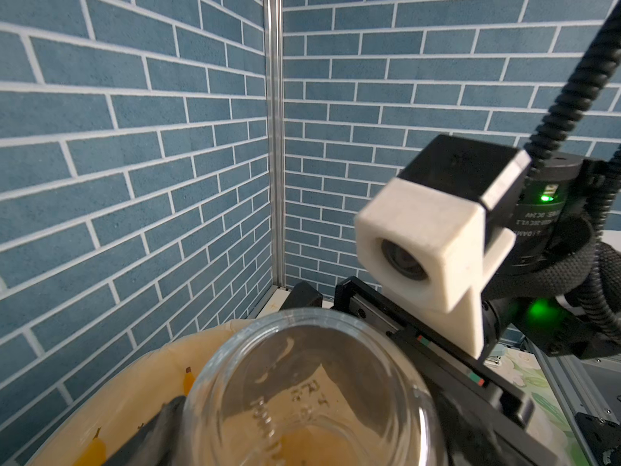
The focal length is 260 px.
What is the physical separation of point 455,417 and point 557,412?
2.268 feet

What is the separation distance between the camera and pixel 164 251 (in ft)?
1.418

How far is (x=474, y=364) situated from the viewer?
3.98 inches

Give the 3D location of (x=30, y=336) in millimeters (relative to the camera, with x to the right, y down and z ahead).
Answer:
(-301, 103, 273)

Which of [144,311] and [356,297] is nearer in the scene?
[356,297]

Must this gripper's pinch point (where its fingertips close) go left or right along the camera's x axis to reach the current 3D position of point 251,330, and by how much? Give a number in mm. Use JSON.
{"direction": "left", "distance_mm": 22}

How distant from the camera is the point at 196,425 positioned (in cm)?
7.1

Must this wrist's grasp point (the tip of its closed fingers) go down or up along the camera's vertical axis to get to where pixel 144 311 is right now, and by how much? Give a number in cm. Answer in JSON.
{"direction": "down", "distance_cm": 6.2}

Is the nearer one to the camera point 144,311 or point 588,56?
point 588,56

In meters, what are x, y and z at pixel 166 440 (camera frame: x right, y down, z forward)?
(-0.040, 0.055, 0.070)

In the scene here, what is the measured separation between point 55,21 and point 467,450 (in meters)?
0.431

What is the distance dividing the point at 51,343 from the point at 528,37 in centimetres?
87.5

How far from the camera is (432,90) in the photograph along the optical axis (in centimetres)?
59.1

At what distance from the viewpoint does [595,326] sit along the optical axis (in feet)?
0.483

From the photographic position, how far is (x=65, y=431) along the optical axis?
0.177m

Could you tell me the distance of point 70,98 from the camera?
0.283 meters

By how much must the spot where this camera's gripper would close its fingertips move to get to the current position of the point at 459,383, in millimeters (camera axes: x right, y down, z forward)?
(56, -3, 4)

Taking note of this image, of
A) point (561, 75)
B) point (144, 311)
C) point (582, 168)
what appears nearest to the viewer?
point (582, 168)

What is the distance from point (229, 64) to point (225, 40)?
3.3 centimetres

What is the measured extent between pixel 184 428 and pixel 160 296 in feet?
1.405

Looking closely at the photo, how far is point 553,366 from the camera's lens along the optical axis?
1.959ft

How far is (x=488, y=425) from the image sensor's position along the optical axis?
0.084 metres

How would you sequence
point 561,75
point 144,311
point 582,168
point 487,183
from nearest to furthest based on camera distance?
1. point 487,183
2. point 582,168
3. point 144,311
4. point 561,75

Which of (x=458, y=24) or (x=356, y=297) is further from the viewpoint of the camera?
(x=458, y=24)

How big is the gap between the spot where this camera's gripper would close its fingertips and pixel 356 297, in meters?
0.057

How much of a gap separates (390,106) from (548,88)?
0.970ft

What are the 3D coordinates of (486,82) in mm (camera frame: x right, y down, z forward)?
(362, -286, 556)
